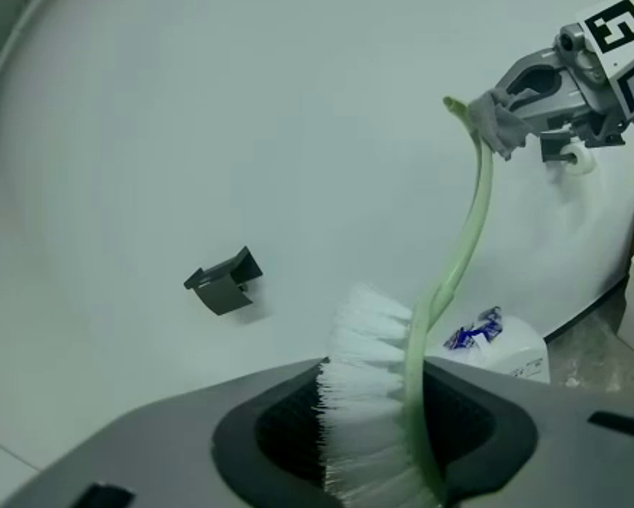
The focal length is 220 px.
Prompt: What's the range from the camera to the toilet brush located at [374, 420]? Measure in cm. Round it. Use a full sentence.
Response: The z-distance from the camera to the toilet brush located at [374, 420] is 8 cm.

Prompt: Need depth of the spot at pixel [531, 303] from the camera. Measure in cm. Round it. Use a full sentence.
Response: Relative to the camera, the spot at pixel [531, 303] sits at a depth of 64 cm.

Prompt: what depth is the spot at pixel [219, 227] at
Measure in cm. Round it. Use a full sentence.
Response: In camera coordinates, the spot at pixel [219, 227] has a depth of 62 cm.

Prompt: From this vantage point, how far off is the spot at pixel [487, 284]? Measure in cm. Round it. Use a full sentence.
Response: Looking through the camera, the spot at pixel [487, 284] is about 62 cm away.

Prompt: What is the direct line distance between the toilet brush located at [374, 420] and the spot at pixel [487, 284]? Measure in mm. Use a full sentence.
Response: From the toilet brush located at [374, 420] to the spot at pixel [487, 284] it is 793 mm.

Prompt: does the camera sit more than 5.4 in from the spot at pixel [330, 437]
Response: No

